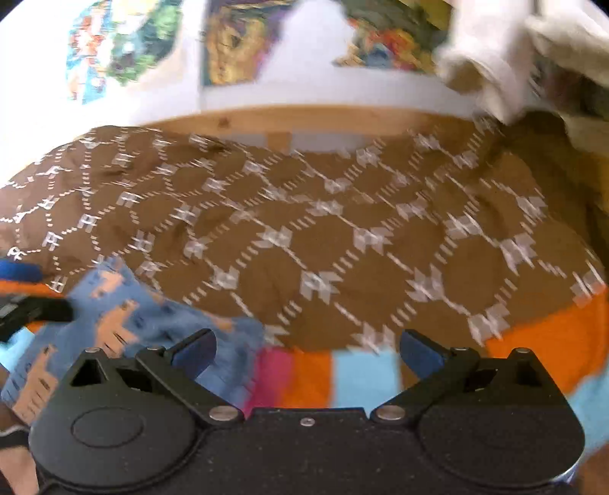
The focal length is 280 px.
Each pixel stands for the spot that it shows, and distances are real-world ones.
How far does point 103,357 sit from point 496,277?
26.8 centimetres

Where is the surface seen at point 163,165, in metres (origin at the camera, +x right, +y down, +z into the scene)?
(-0.251, -0.167, 0.427)

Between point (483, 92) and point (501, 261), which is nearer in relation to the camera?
point (501, 261)

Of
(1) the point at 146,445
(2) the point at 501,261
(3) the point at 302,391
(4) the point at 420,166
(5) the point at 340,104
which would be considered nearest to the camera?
(1) the point at 146,445

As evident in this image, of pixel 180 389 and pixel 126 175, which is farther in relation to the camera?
pixel 126 175

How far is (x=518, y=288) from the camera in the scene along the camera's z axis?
0.192 m

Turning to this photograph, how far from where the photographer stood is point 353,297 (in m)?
0.249

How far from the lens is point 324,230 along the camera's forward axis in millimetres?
295

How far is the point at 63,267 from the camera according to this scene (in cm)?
28.6

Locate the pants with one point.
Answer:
(125,323)

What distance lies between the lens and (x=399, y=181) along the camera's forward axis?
383 millimetres

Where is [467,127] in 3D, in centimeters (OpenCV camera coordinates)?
(23.8, -20.1, 34.1)

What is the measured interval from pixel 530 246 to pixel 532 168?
0.542 ft

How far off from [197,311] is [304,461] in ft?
0.730

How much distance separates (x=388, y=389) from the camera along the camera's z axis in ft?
0.578

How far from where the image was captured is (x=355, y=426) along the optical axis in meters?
0.052

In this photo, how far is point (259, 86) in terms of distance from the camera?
51.4cm

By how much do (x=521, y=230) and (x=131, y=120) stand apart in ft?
2.718
